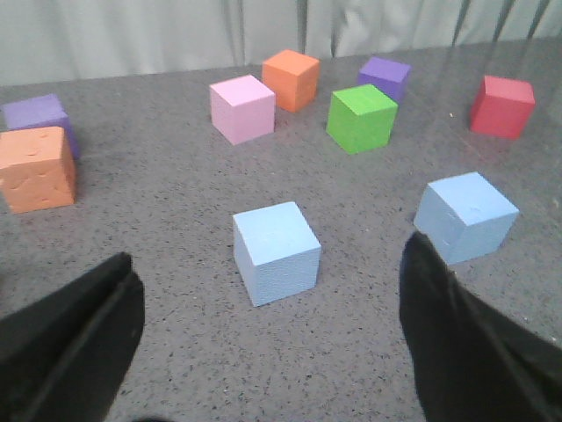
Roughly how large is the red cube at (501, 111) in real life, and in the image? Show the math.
Real span: about 7.8 cm
Edge pixels: (497, 135), (508, 79)
Span in pixels = sqrt((508 - 497)^2 + (135 - 79)^2) = 57 px
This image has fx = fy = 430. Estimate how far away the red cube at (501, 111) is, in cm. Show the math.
Distance = focal length * real span / span in pixels = 430 * 7.8 / 57 = 58.8 cm
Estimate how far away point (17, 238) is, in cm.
42.3
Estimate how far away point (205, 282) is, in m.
0.395
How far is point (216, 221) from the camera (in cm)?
45.2
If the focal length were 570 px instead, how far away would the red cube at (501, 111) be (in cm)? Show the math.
Distance = focal length * real span / span in pixels = 570 * 7.8 / 57 = 78.0 cm
